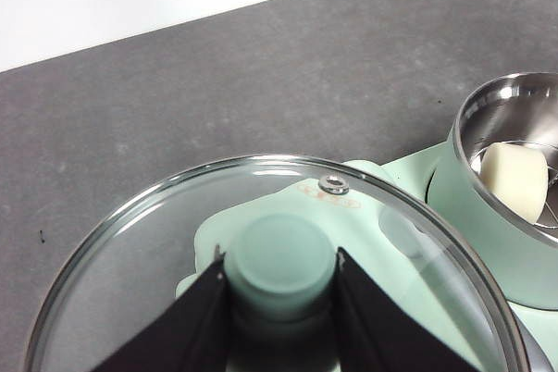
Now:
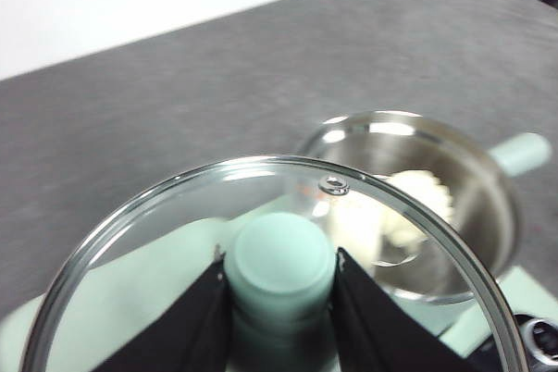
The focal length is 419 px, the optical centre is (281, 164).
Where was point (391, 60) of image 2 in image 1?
[540, 28]
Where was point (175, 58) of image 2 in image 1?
[313, 17]
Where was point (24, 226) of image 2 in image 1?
[189, 159]
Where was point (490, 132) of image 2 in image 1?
out of view
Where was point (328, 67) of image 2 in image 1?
[469, 31]
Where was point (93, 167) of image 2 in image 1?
[243, 113]
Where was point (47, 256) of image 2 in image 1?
hidden
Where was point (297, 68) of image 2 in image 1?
[436, 31]
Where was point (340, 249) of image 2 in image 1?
on the gripper
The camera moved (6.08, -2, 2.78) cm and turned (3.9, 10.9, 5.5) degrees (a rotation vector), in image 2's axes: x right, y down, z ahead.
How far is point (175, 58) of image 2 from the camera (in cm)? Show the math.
Same point in image 1: (313, 17)
Lens distortion: small
Without the rotation = (313, 17) rotated by (-3.9, -10.9, -5.5) degrees = (221, 49)
Disparity in x = 221 − 175 = 46 px
Pixels from centre = 221 − 281 = -60 px
Depth = (focal length × move right − pixels from centre × move ahead) ÷ disparity = (419 × 6.08 − (-60) × 2.78) ÷ 46 = (2547.52 − (-166.8)) ÷ 46 = 2714.32 ÷ 46 = 59.0 cm
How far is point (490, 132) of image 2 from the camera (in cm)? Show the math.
Same point in image 1: out of view, so can't triangulate
Estimated depth ≈ 54.3 cm
